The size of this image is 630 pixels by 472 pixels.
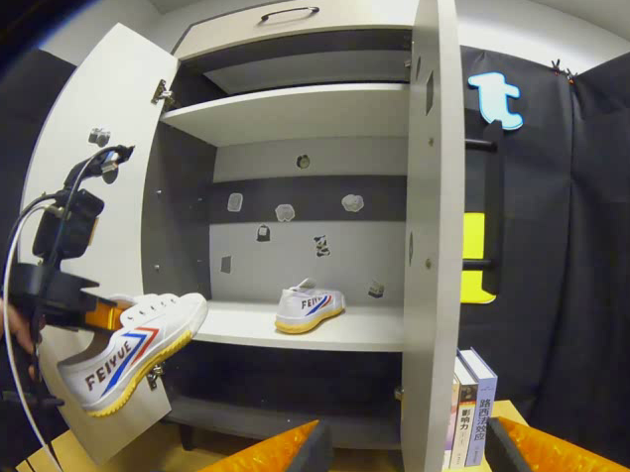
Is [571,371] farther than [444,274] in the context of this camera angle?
Yes

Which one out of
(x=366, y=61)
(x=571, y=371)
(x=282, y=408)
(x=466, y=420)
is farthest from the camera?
(x=571, y=371)

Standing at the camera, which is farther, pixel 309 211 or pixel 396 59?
pixel 309 211

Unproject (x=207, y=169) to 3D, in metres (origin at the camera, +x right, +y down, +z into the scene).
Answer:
(-0.286, -0.200, 0.776)

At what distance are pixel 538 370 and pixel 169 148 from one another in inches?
53.37

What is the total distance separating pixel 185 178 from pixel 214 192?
0.128 metres

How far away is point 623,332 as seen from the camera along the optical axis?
525mm

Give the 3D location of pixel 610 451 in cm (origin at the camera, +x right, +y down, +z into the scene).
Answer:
(82.2, 71.3, 39.2)

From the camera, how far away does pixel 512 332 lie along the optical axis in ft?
2.735

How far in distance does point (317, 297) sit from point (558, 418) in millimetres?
1024

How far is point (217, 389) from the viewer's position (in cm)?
62.0

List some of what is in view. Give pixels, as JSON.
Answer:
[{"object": "held shoe", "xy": [131, 353]}]

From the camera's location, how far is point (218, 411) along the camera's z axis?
0.526m

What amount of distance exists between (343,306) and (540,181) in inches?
31.51

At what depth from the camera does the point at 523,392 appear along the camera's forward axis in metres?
0.826

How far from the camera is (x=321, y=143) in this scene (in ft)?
2.449

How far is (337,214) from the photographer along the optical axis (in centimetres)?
73.1

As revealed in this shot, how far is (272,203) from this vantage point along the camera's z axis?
76.8 centimetres
